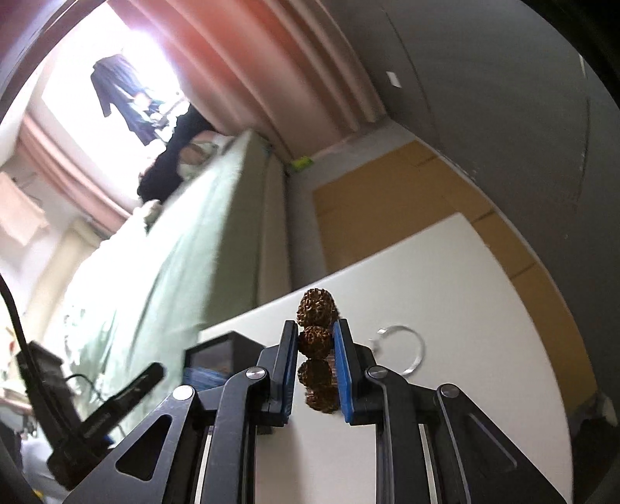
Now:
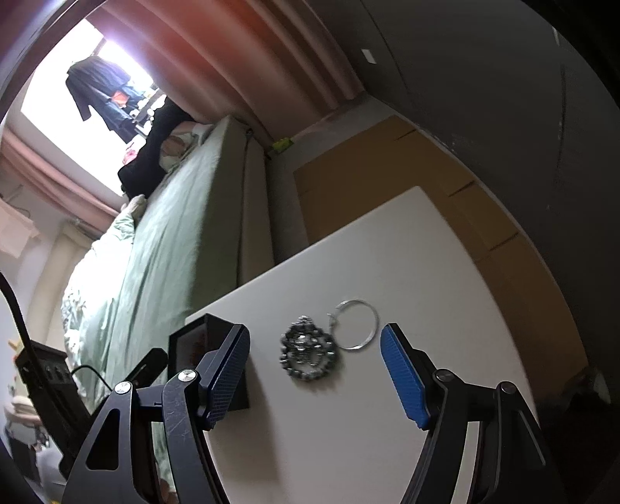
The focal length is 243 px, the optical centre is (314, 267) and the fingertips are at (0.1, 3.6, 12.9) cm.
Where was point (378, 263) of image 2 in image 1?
[421, 289]
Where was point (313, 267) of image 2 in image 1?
[348, 288]
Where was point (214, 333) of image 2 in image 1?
[240, 354]
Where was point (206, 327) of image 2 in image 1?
[231, 346]
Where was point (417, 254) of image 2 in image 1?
[460, 281]
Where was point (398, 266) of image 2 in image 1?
[441, 292]
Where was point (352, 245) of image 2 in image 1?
[391, 268]
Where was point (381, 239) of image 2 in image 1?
[423, 265]
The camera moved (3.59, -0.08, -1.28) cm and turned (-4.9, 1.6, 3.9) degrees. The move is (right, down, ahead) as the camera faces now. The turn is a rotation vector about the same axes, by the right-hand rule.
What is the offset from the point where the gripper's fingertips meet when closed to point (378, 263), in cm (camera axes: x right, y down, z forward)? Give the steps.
In image 1: (421, 289)
Lens distortion: too large to triangulate
Depth ≈ 24.4 cm
Right of the camera ≈ 6.6 cm
Down from the camera ≈ -0.4 cm
From the fingertips = (right, down, depth) - fingertips = (6.6, -0.4, 24.4) - (0.1, 3.6, 12.9) = (6.5, -4.0, 11.5) cm
Between the fingers? no
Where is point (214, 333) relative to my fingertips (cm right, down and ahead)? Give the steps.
In image 1: (240, 354)
Lens distortion: too large to triangulate
Depth ≈ 26.7 cm
Right of the camera ≈ -12.0 cm
Down from the camera ≈ 8.0 cm
From the fingertips = (right, down, depth) - fingertips = (-12.0, 8.0, 26.7) - (0.1, 3.6, 12.9) = (-12.1, 4.4, 13.8) cm
Between the fingers? no
